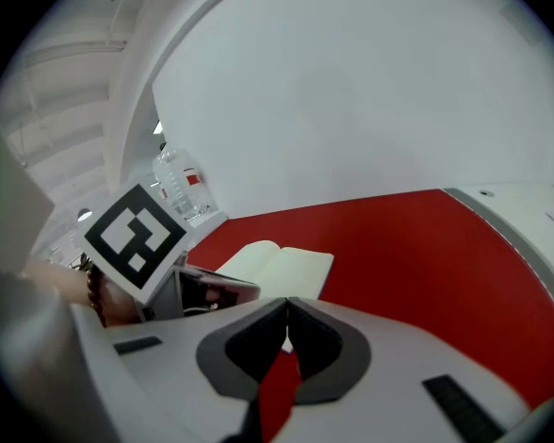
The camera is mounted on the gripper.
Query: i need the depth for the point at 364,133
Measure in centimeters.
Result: Around 41.5 cm
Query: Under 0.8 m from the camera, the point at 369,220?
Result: Yes
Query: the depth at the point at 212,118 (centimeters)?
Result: Around 65.4 cm
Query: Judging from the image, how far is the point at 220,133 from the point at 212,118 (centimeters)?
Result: Around 10.8 cm
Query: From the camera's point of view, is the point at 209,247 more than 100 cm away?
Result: No
